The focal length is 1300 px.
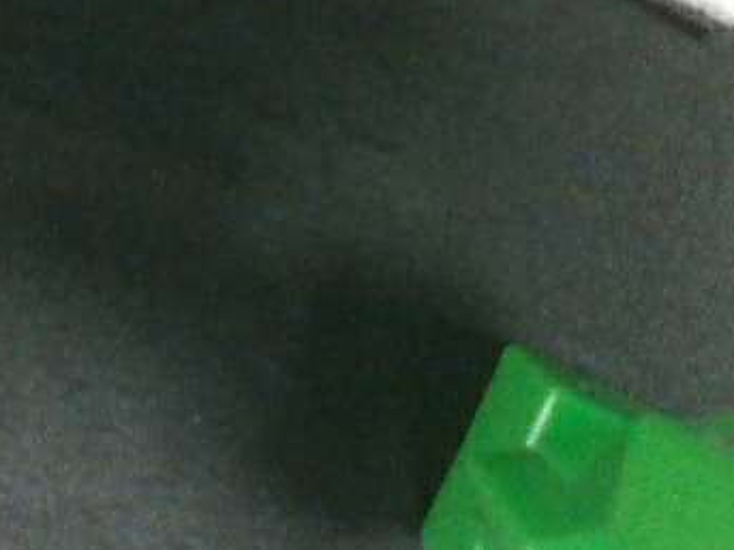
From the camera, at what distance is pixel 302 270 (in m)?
0.19

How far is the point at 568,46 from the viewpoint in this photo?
18.5 cm

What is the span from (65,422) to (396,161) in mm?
61

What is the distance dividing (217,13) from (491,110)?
4.1 centimetres

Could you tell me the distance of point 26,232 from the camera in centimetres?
18.5

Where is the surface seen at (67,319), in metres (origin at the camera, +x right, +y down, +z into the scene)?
(-0.043, 0.007, 0.186)

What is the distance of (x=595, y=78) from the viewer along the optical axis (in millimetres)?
186

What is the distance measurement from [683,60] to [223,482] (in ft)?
0.29

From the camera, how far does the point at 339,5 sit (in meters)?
0.18

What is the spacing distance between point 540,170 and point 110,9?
6.6 cm

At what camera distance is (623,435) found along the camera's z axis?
0.503 ft

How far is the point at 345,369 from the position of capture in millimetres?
188

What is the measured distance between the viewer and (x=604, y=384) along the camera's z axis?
0.596ft

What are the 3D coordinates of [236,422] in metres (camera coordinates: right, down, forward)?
(-0.019, 0.021, 0.188)

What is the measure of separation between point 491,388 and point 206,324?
0.136 ft

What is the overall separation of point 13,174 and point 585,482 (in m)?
0.09

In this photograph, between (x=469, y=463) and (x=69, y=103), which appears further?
(x=69, y=103)

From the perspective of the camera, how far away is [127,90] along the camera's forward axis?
0.602ft

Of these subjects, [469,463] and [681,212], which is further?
[681,212]

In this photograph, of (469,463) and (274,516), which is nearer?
(469,463)

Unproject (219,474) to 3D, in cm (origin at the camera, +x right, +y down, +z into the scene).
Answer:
(-2.1, 2.9, 18.9)
